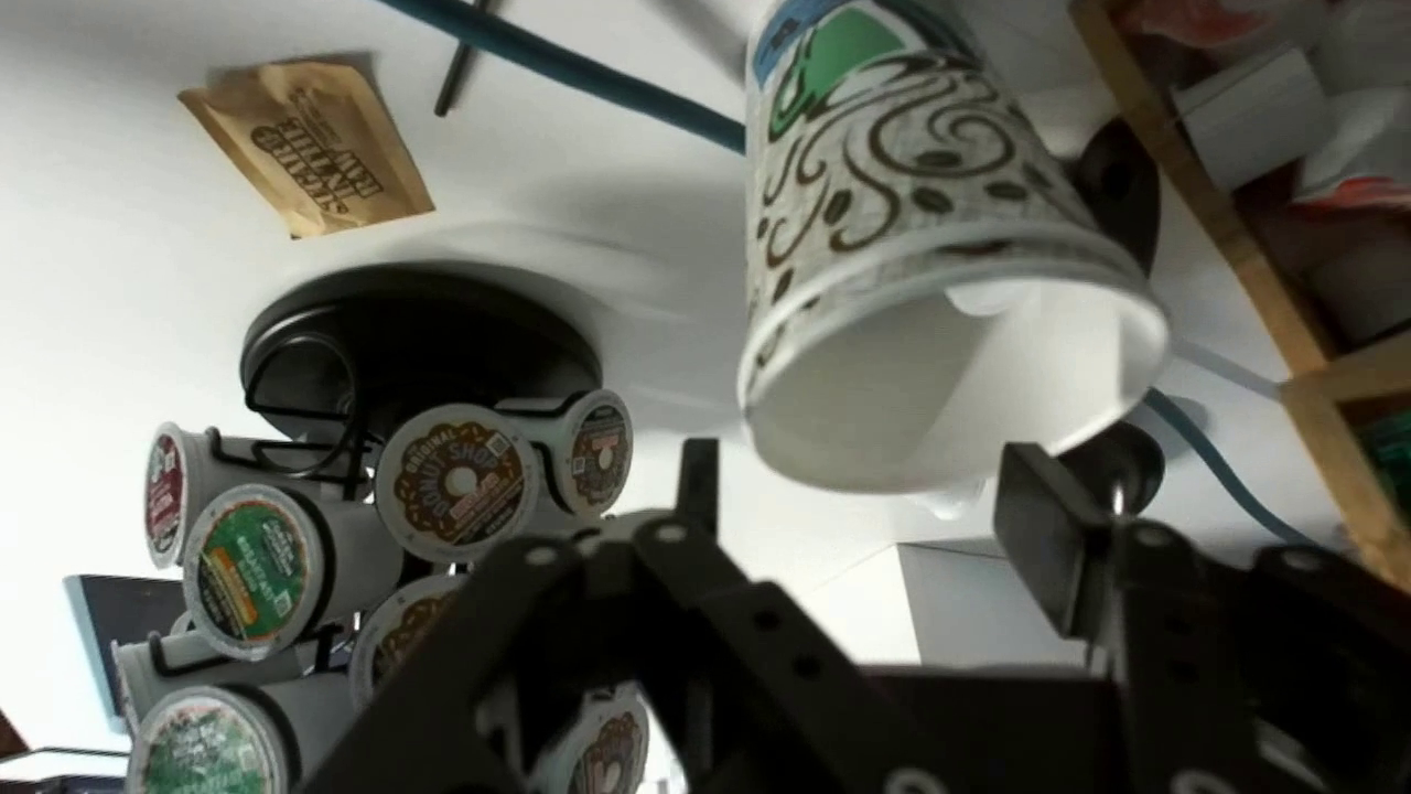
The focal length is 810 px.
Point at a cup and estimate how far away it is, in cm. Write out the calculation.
Position in the image: (291, 566)
Opposite edges: (248, 484), (317, 627)
Apparent size = sqrt((317 - 248)**2 + (627 - 484)**2) = 159 px
Actual size ~ 4.7 cm
Depth = focal length * actual size / apparent size = 810 * 4.7 / 159 = 23.9 cm
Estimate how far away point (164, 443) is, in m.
0.277
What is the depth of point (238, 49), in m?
0.220
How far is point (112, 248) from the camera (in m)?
0.279
